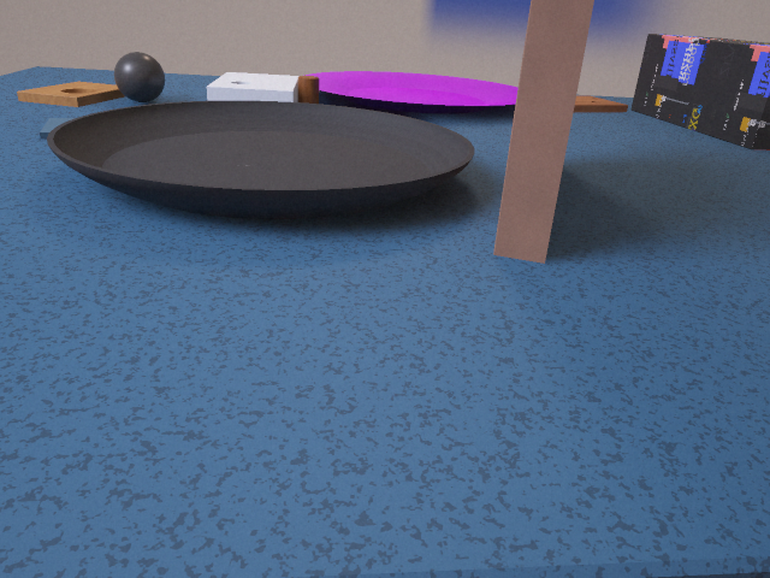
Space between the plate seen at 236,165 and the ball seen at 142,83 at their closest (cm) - 12.8 cm
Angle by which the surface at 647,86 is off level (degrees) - 90°
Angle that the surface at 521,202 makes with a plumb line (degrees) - 0°
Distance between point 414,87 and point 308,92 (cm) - 21.9 cm
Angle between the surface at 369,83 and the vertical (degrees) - 79°
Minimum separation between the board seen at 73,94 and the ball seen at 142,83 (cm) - 1.0 cm
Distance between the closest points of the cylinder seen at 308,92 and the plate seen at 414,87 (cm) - 0.9 cm
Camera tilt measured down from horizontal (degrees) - 25°
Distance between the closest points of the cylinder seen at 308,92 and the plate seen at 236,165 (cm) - 10.4 cm
